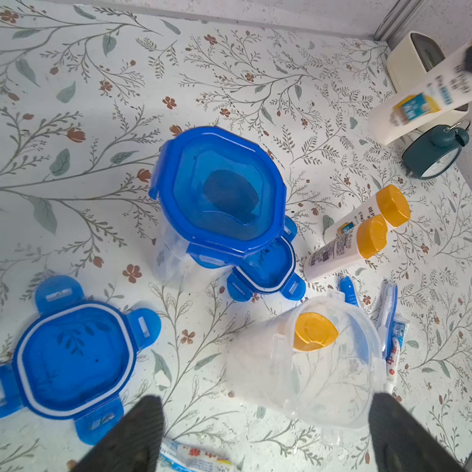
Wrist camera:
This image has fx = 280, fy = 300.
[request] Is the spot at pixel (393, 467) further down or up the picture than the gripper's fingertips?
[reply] down
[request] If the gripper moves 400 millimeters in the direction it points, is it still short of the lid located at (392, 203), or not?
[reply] no
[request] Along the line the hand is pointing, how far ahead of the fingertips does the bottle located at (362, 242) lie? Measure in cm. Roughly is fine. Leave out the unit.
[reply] 18
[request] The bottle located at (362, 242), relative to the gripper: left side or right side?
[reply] right
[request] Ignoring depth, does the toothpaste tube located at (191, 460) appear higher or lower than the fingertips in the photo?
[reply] lower
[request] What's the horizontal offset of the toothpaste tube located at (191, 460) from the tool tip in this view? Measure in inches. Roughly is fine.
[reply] 3 left
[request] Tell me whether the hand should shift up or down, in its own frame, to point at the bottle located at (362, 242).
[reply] down
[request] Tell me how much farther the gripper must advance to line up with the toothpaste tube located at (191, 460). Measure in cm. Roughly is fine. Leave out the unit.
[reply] 7
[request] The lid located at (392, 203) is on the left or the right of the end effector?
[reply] right
